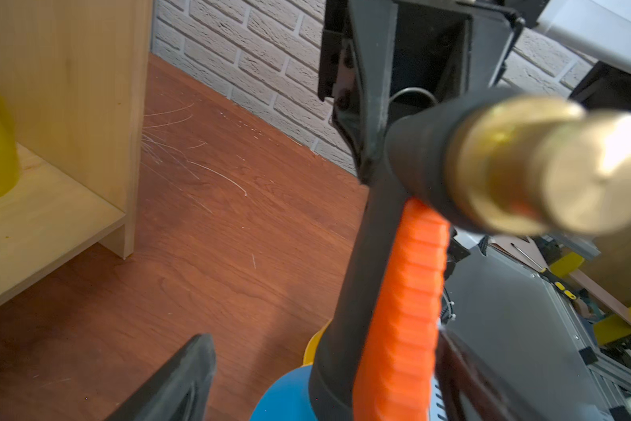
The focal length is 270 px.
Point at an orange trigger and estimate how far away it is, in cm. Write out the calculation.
Position in the image: (404, 295)
Opposite edges: (375, 308), (439, 316)
Size in the image = sqrt((439 - 375)^2 + (316 - 308)^2) = 64 px
True size: about 1.8 cm
Depth = focal length * true size / size in the image = 270 * 1.8 / 64 = 7.6 cm
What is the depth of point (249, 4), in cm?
60.8
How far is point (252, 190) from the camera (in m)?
0.489
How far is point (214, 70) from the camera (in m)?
0.706
